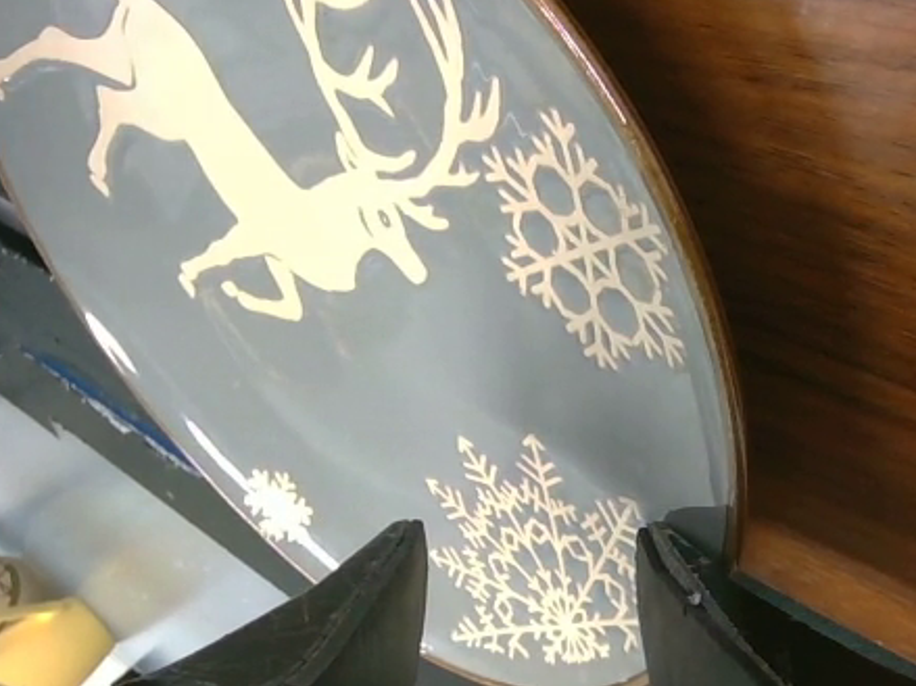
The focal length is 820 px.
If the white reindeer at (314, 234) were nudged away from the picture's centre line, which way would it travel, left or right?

left

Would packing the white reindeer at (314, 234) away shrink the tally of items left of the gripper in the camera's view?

yes

